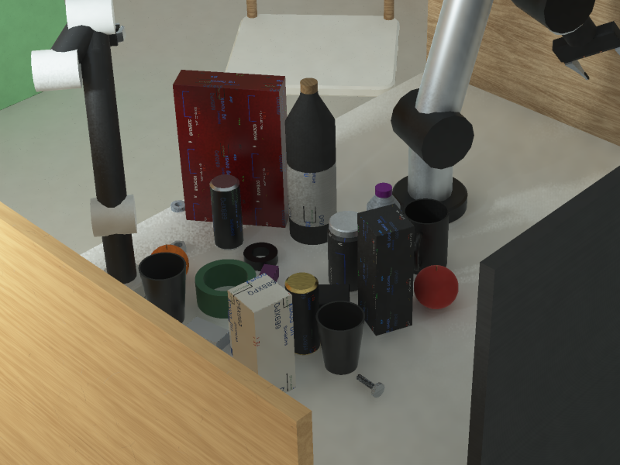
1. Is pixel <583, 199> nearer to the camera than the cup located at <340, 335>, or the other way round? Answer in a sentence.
The closer one is pixel <583, 199>.
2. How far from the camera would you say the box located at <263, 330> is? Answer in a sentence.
Its depth is about 1.86 m.
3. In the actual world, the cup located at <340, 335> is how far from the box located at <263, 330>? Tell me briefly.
0.14 m or so.
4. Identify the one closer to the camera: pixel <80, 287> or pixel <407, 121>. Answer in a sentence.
It looks like pixel <80, 287> is nearer.
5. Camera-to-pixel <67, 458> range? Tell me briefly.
Somewhere near 1.61 m.
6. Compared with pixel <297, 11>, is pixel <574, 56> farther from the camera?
No
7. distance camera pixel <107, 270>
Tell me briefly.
Roughly 2.14 m.
